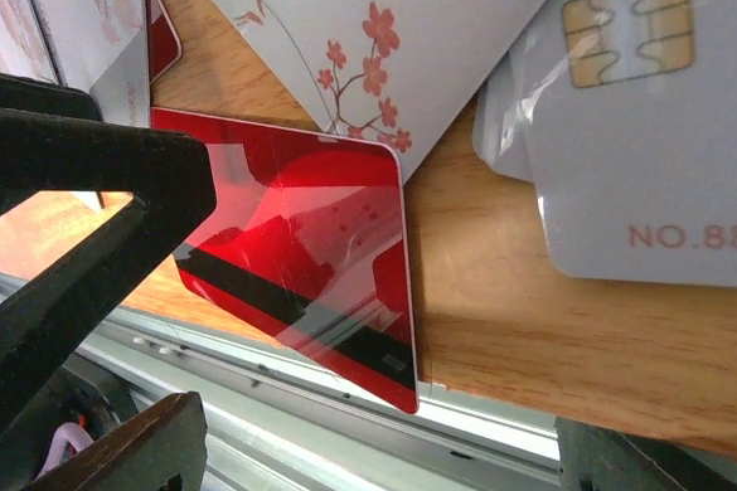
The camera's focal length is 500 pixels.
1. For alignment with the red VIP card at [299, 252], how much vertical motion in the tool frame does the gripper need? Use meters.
0.028 meters up
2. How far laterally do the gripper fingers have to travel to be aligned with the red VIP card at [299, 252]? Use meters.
0.016 meters left
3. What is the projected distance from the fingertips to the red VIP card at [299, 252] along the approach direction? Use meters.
0.016 meters
